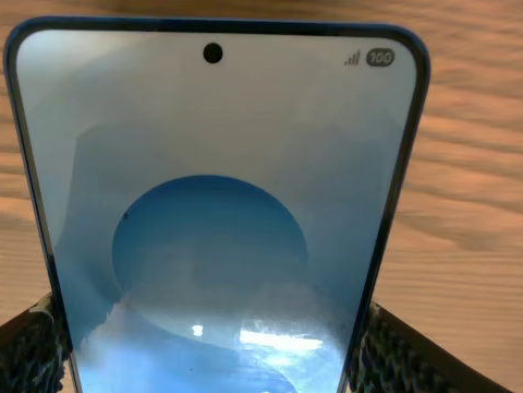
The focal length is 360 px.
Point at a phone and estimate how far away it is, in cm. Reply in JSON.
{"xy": [217, 131], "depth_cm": 7.0}
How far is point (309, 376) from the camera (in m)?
0.095
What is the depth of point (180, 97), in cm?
6.7
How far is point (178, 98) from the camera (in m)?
0.067
